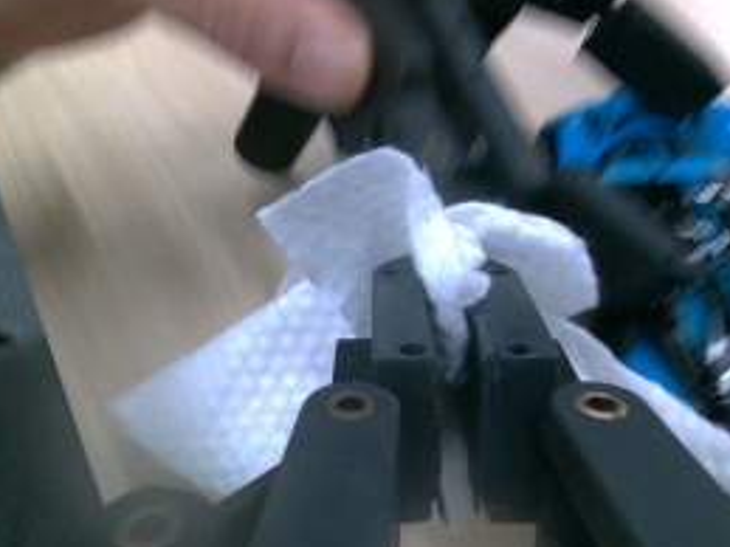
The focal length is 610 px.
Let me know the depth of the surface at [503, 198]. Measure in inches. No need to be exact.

5 inches

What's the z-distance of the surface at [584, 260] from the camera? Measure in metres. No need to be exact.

0.10 metres

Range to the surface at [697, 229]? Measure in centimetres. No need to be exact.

14 centimetres

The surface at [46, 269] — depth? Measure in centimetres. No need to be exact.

23 centimetres

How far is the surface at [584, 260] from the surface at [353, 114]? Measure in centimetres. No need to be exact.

6 centimetres

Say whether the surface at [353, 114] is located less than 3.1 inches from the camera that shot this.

No

